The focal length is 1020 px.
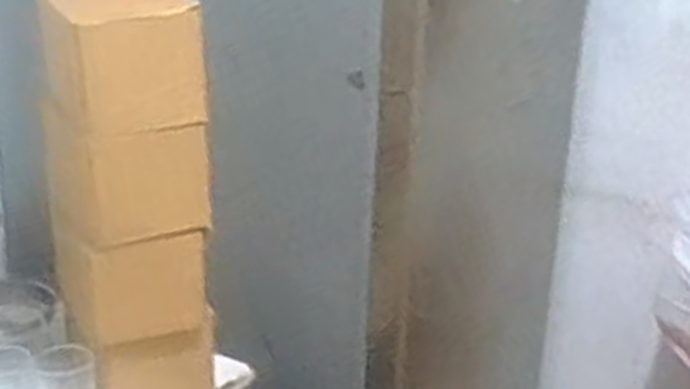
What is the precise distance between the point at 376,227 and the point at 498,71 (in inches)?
16.51

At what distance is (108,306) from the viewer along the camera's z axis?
1186mm

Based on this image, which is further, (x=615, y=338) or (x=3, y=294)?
(x=615, y=338)

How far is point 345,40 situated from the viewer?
140.2cm

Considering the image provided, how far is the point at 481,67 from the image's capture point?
1732mm

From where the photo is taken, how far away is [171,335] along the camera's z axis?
4.074 ft

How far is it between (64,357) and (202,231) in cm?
22.0

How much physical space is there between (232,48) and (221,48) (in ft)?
0.065

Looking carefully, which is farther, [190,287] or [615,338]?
[615,338]

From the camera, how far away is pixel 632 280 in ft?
7.549

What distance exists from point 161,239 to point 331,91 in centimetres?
38.3

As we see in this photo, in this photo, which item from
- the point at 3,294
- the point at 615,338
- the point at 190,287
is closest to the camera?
the point at 190,287

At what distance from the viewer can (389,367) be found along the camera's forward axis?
1.574 metres

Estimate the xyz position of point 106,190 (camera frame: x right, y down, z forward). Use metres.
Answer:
(-0.265, -0.004, 1.149)

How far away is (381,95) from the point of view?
1.402 meters

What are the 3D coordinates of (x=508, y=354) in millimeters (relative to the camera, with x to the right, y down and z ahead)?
(375, 367, 2315)

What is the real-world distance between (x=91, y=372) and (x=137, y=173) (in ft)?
0.818

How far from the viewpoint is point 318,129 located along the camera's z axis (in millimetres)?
1501

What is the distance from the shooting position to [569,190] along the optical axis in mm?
2243

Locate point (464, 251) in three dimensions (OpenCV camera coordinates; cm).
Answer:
(23.4, 11.1, 198.7)

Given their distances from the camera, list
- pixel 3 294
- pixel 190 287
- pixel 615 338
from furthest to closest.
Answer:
pixel 615 338 → pixel 3 294 → pixel 190 287

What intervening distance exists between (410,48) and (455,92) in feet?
1.344
